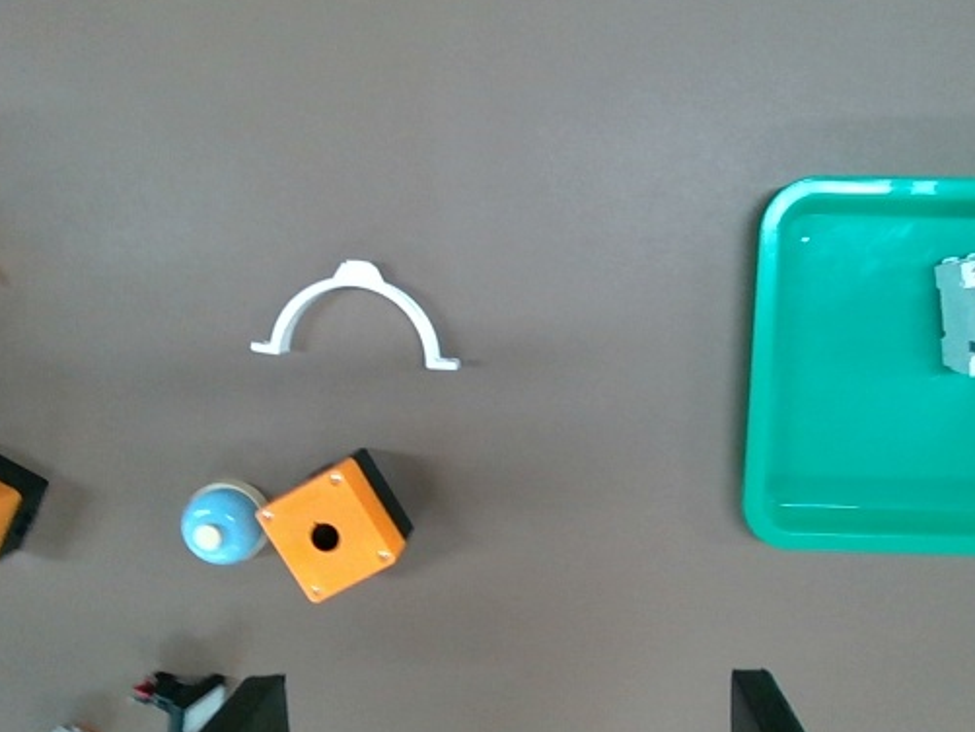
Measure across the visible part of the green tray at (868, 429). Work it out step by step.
Actual size ≈ 26.6 cm
Edges: (958, 554), (963, 178)
Size in the image = √((963 - 958)² + (554 - 178)²) = 376 px
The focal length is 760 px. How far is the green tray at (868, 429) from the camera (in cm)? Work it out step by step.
Depth = focal length × actual size / size in the image = 760 × 26.6 / 376 = 53.8 cm
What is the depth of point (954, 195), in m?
0.497
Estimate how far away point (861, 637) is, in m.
0.594
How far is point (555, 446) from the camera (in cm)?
57.4
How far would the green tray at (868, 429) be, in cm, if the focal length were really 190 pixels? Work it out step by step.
Depth = focal length × actual size / size in the image = 190 × 26.6 / 376 = 13.4 cm
